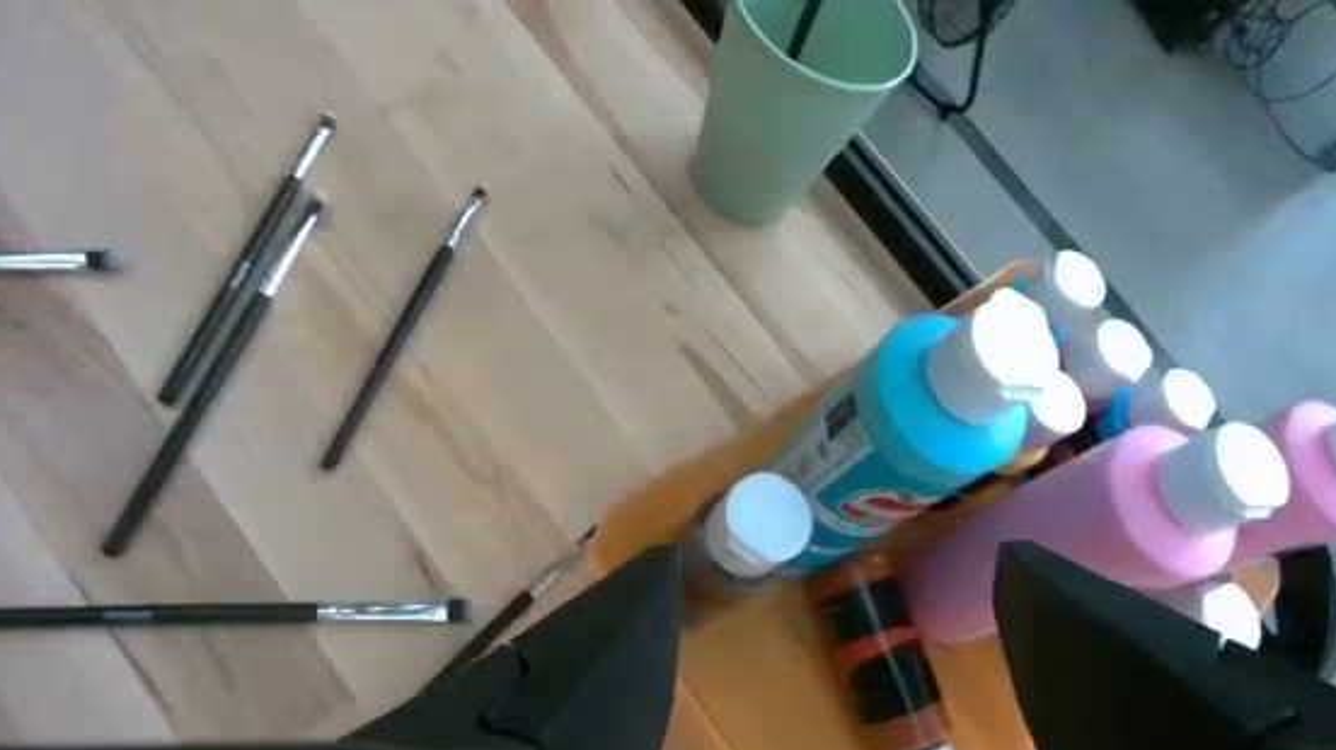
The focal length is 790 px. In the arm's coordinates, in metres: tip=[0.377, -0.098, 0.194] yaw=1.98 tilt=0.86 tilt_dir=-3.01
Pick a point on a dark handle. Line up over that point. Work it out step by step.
Dark handle: pixel (168, 458)
Where the gripper would land: (636, 721)
Error right in the picture ≈ -0.165 m
Error up in the picture ≈ 0.074 m
Picture right, in the arm's axes = (cos(yaw), sin(yaw)) = (cos(1.98), sin(1.98)) = (-0.398, 0.917)
Picture up, in the arm's axes = (-sin(yaw), cos(yaw)) = (-0.917, -0.398)
Move = error right × picture right + error up × picture up = -0.165 × (-0.398, 0.917) + 0.074 × (-0.917, -0.398) = (-0.002, -0.181) m
Target = tip + move = (0.377, -0.098) + (-0.002, -0.181) = (0.375, -0.279) m
Length of the move = √((-0.002)² + (-0.181)²) = 0.181 m
Already lined up (within 0.02 m)? 0.181 ≥ 0.02, so no
